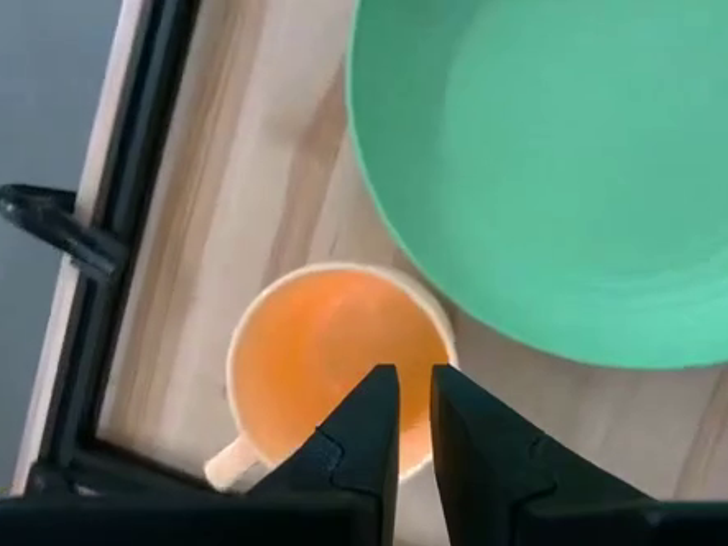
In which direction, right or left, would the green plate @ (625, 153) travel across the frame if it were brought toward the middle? Left
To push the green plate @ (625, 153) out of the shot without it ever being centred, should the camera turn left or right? Left
